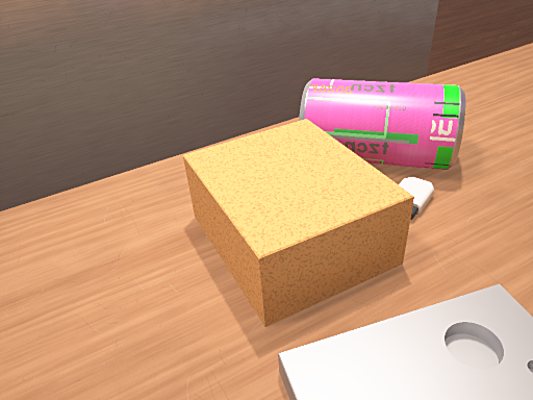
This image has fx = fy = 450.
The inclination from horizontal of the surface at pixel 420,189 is 1 degree.
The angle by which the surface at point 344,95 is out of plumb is 64 degrees.
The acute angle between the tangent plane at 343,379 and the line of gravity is 90 degrees.
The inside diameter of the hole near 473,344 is 3 cm.
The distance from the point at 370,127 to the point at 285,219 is 14 cm.
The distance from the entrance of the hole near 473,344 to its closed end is 1 cm.
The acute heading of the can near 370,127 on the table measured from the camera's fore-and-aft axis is 73 degrees.
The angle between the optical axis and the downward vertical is 53 degrees.
